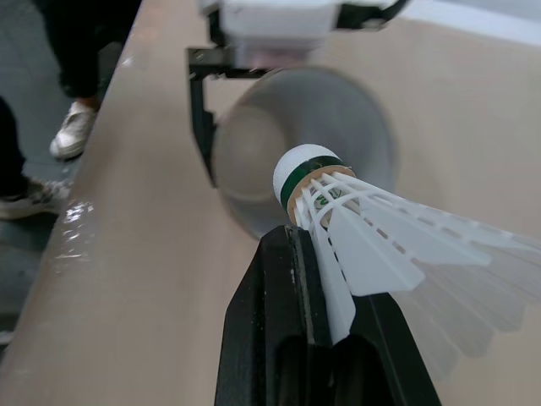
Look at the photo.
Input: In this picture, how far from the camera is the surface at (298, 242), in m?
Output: around 0.074 m
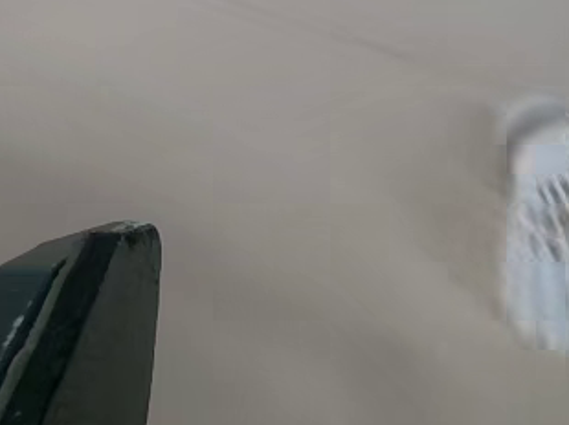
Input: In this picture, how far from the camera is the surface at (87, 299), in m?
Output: around 0.073 m
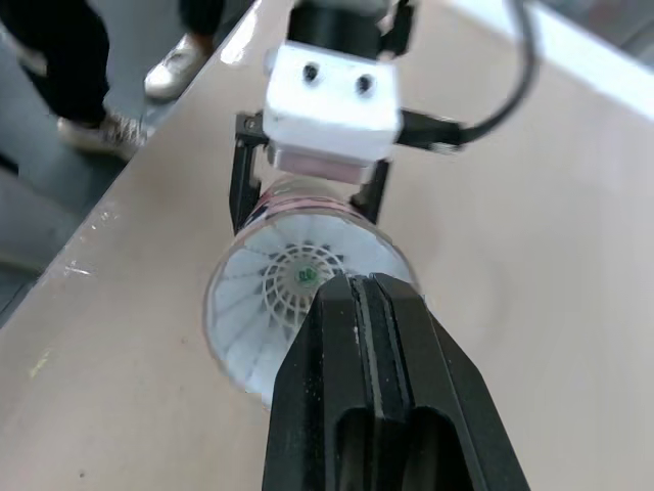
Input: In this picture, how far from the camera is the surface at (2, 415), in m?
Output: around 0.195 m
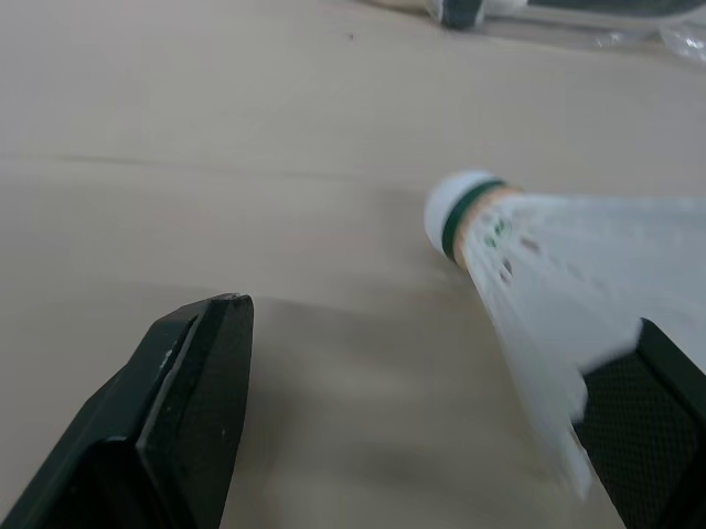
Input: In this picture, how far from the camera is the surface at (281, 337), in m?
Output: around 0.102 m
